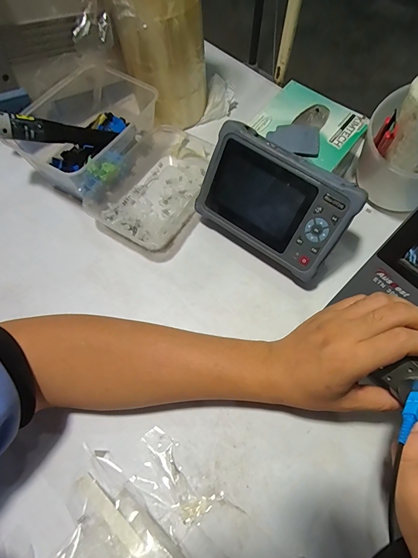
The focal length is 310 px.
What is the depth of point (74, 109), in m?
0.378
